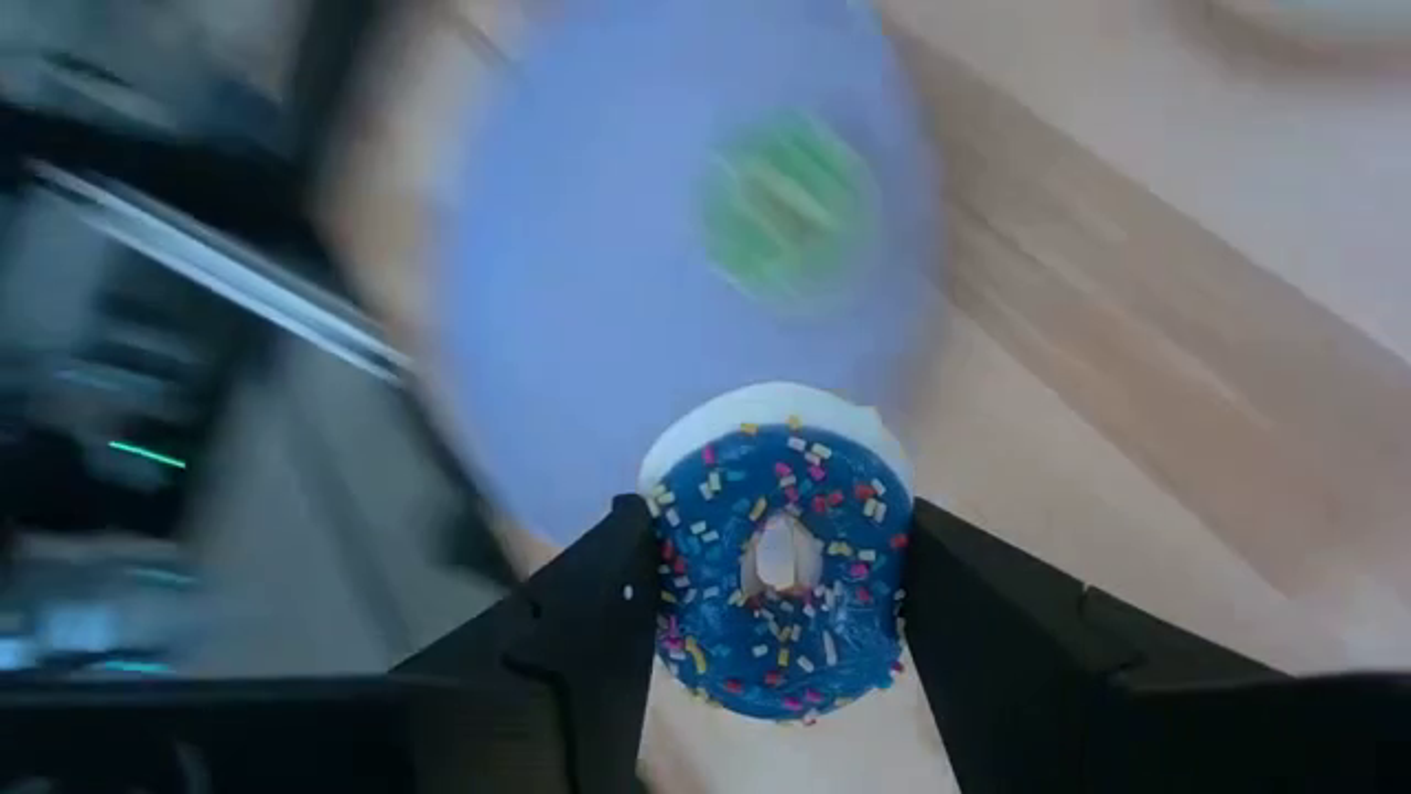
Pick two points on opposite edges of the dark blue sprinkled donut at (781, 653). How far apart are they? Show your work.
True size ≈ 4.1 cm
Edge pixels: (779, 426), (779, 720)
Size in the image = 720 − 426 = 294 px
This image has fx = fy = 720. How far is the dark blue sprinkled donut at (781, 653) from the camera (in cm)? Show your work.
Distance from the camera = focal length × true size ÷ size in the image = 720 × 4.1 ÷ 294 = 10.0 cm
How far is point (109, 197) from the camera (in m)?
0.313
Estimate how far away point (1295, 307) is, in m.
0.141
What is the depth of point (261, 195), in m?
0.365
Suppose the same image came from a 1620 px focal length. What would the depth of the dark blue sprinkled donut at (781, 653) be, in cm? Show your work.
Distance from the camera = focal length × true size ÷ size in the image = 1620 × 4.1 ÷ 294 = 22.6 cm
